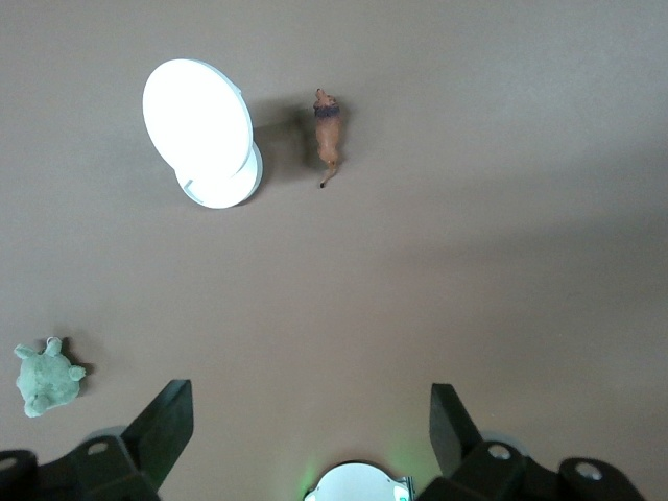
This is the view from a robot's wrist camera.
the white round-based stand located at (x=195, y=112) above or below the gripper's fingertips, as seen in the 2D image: Above.
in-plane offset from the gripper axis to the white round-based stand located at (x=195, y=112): Left: 0.123 m, up: 0.177 m.
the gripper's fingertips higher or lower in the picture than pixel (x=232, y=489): Higher.
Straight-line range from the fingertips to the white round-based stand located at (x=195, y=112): 0.314 m.
